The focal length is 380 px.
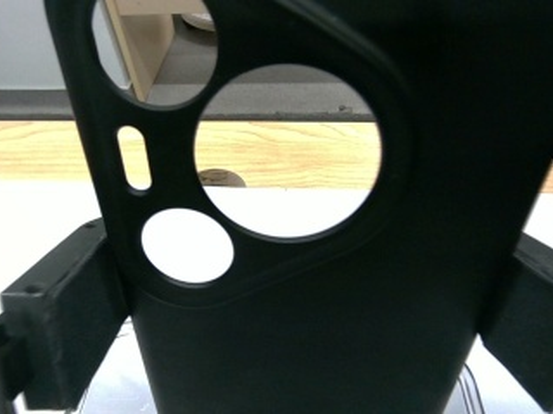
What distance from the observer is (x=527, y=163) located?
0.065 meters

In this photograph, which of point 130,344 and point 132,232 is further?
point 130,344

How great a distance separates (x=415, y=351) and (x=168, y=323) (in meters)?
0.056

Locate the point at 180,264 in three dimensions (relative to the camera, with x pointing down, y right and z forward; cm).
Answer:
(3.2, -5.2, 20.1)

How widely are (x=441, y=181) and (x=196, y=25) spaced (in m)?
1.883

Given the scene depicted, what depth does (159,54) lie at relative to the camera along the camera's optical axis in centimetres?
158.0

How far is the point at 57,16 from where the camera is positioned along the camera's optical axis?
0.054 meters

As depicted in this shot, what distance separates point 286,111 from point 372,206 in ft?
4.414

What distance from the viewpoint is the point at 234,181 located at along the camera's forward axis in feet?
0.880

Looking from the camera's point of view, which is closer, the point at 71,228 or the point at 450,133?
the point at 450,133

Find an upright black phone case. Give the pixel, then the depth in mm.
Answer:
[306, 259], 74 mm

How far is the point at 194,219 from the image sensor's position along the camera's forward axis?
0.732ft

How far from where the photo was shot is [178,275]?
0.645 ft

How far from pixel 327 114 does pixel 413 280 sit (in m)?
1.328

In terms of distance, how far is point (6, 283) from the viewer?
19.3 cm

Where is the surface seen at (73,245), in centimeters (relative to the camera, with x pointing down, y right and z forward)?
(0.8, -4.1, 7.3)

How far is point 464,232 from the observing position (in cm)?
7.2

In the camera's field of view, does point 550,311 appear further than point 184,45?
No
